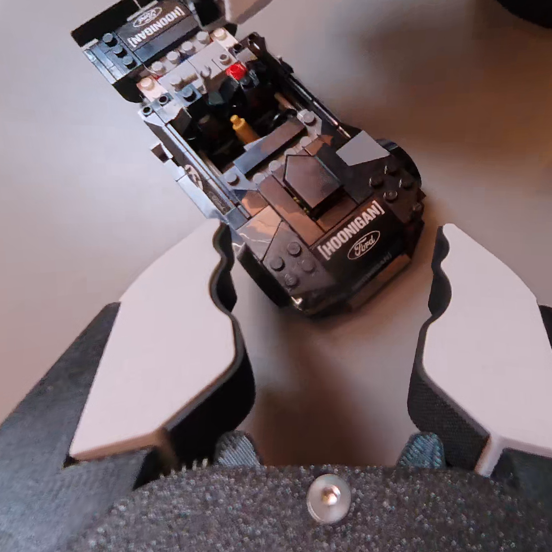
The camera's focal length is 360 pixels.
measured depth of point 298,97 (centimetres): 15
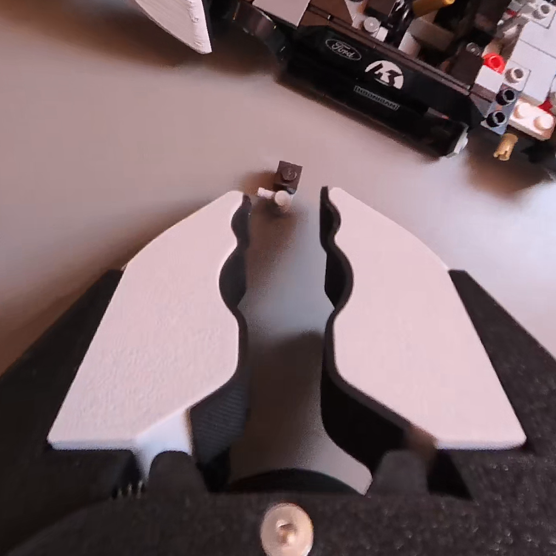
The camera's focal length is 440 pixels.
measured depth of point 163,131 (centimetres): 15
